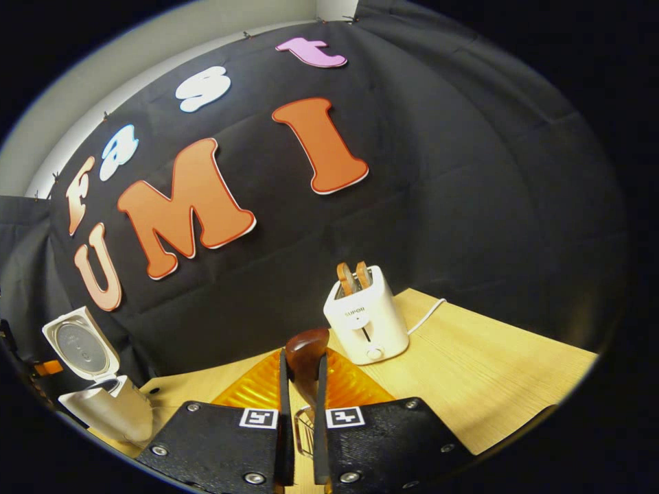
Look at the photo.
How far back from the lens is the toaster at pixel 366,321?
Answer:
35.1 cm.
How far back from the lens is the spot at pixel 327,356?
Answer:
12.0 cm.
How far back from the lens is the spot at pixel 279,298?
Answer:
55.1 cm.
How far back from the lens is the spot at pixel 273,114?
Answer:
47.2 cm.
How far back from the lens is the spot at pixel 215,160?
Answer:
45.9 cm.
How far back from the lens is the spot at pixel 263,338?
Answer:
56.5 cm.
